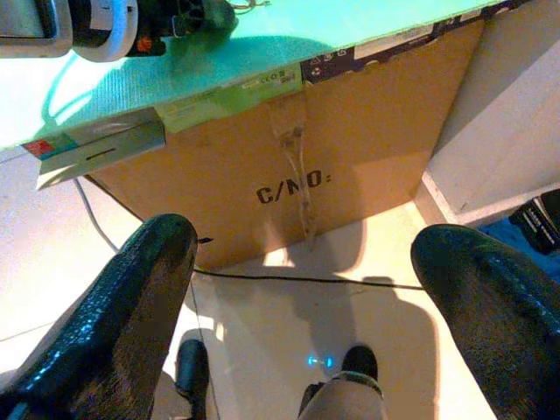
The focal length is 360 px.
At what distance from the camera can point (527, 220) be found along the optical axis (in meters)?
0.632

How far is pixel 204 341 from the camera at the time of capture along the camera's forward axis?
71.6cm

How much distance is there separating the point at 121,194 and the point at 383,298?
0.526 m

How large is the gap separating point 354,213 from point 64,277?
0.676 metres

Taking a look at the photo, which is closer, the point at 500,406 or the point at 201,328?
the point at 500,406

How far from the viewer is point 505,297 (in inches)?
2.67

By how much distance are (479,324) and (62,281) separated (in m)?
0.922

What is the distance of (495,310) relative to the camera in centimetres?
7.1

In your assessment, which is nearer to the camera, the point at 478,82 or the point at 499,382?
the point at 499,382

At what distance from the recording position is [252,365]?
2.241 feet

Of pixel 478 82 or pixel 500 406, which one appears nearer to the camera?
pixel 500 406

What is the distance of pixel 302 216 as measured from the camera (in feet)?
2.035

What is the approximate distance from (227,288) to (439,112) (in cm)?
52.2

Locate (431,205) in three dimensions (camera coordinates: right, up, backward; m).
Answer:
(0.305, 0.000, -0.703)

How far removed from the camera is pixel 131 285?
6.8 cm

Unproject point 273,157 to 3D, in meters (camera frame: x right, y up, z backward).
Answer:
(-0.008, 0.060, -0.444)

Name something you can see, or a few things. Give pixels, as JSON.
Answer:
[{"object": "cardboard box", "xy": [350, 157]}]

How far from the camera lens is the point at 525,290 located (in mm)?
65
